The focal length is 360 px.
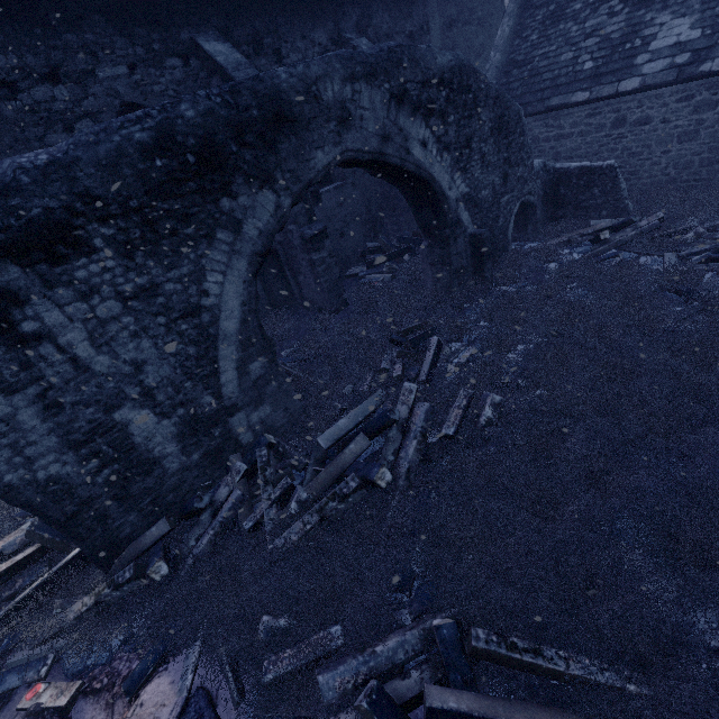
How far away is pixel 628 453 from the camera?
4.18 m

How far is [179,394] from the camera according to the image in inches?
180

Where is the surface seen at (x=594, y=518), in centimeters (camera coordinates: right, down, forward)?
(231, 156, 353)

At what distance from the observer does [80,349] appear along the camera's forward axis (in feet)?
12.4

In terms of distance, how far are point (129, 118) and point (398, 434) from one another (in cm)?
483

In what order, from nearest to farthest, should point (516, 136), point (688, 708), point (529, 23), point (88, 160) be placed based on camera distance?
point (688, 708)
point (88, 160)
point (516, 136)
point (529, 23)

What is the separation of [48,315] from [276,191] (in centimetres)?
290

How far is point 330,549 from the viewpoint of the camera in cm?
398

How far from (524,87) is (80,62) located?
11.7 meters

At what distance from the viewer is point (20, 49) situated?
5.61m

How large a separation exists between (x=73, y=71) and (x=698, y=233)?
12210mm

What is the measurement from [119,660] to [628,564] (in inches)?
208

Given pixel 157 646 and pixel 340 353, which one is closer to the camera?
pixel 157 646

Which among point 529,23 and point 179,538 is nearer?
point 179,538

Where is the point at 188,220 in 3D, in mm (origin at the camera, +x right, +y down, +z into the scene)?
(-1964, -1590, 4121)

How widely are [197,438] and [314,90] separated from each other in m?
4.86

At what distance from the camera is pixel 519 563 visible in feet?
11.1

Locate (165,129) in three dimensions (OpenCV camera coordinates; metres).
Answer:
(-2.03, -2.40, 3.76)

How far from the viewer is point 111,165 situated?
3553 mm

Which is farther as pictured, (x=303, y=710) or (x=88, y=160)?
(x=88, y=160)

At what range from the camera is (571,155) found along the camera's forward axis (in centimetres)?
1112

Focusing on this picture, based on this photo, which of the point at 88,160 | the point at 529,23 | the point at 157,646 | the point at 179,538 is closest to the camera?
the point at 88,160

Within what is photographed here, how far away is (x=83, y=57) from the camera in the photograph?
6137 millimetres
